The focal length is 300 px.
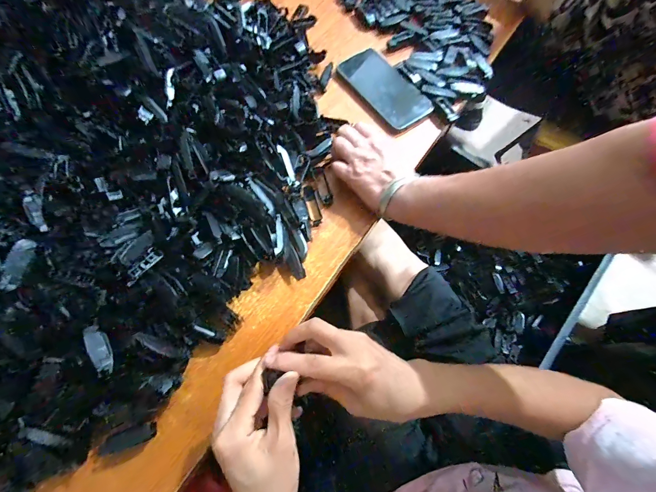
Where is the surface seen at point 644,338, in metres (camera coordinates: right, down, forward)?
(0.836, 0.243, 0.780)

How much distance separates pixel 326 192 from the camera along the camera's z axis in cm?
41.6

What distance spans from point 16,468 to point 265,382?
0.890 ft

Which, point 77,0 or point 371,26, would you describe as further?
point 371,26

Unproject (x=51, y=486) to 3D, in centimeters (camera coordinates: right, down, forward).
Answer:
(-27.0, 23.5, 28.9)

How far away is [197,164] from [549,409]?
17.20 inches

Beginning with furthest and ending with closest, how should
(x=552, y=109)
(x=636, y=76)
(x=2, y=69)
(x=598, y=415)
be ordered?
(x=552, y=109) > (x=636, y=76) > (x=2, y=69) > (x=598, y=415)

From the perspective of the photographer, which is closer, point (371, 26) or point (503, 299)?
point (371, 26)

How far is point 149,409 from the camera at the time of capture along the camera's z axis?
1.016 ft

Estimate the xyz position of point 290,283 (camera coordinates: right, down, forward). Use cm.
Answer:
(-4.6, 4.7, 36.8)

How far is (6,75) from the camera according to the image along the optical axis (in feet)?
1.196

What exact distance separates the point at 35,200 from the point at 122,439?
0.917 feet

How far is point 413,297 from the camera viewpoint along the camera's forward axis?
1.583 feet

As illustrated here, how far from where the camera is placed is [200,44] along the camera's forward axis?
0.403m

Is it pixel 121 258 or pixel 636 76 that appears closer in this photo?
pixel 121 258

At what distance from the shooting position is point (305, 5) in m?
0.553

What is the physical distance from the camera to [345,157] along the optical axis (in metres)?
0.380

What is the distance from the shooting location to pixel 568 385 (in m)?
0.295

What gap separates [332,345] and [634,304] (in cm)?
95.8

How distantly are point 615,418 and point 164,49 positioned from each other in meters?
0.615

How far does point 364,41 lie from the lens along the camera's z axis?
0.508 meters

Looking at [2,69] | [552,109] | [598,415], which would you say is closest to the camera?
[598,415]

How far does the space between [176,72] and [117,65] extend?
0.263 ft
